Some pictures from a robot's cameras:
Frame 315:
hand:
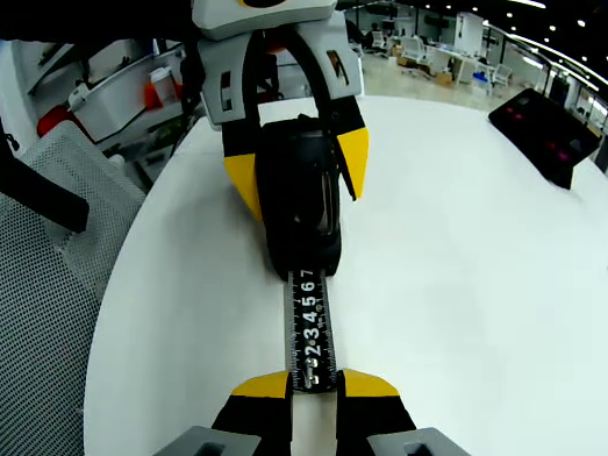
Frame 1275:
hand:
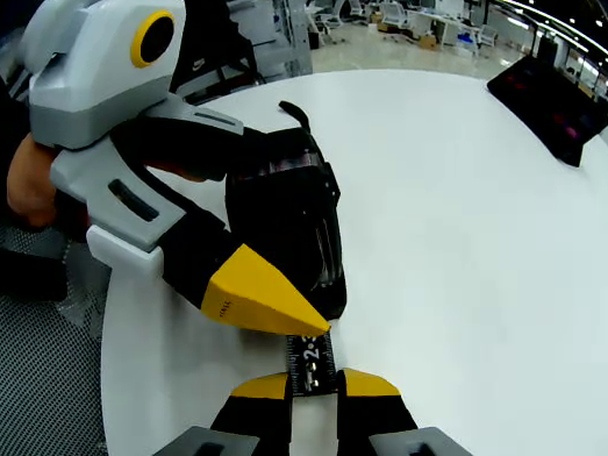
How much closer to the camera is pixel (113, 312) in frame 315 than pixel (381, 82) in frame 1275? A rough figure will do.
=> 18 cm
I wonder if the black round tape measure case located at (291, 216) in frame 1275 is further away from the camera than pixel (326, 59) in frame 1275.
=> no
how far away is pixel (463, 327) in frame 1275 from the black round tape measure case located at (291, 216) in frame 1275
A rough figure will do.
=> 13 cm
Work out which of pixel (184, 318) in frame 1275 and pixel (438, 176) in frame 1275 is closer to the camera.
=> pixel (184, 318) in frame 1275
